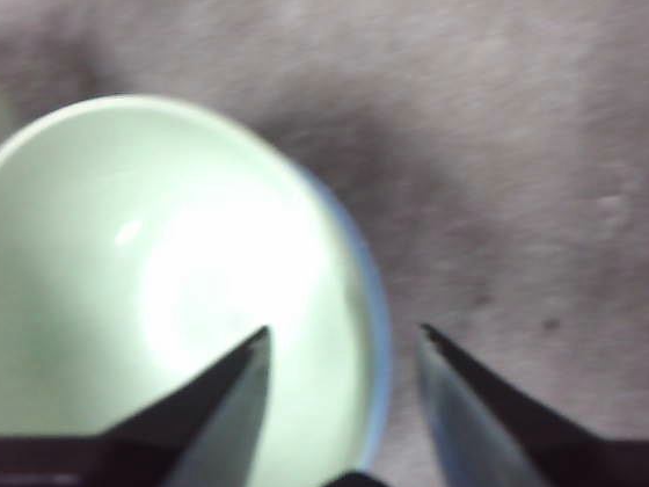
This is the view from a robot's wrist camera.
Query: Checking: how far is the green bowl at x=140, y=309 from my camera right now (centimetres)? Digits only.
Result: 20.4
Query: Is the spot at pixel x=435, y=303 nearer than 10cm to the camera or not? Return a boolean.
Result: false
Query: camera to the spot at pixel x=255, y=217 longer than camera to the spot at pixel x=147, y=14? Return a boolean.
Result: false
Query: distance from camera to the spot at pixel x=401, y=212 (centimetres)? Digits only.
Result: 19.8
